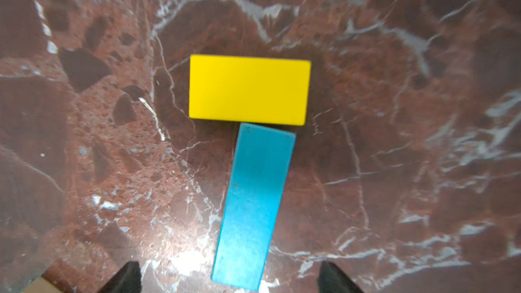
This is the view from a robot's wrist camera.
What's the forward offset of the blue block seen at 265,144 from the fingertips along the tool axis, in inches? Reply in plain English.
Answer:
Projected onto the approach axis, the distance from the fingertips to the blue block seen at 265,144 comes to 1.7 inches.
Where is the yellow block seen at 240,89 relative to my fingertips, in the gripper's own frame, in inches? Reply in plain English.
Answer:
The hand-frame displacement from the fingertips to the yellow block seen at 240,89 is 0.2 inches right, 2.4 inches up and 2.0 inches forward.
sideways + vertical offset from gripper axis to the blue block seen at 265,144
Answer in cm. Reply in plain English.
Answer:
To center the blue block seen at 265,144 on the tool axis, the gripper moves 1.8 centimeters right and 3.5 centimeters up.
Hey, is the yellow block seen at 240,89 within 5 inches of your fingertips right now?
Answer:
yes
